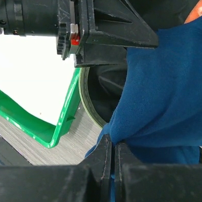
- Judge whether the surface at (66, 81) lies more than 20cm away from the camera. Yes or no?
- Yes.
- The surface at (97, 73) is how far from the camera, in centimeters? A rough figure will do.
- It's 33cm away.
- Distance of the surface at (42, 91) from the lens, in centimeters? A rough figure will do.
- The surface at (42, 91) sits about 41cm away.
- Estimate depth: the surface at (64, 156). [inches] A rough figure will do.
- That's 19in.
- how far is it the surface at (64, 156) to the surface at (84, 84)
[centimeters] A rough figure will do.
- approx 24cm
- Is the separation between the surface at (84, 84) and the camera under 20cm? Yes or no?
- No.
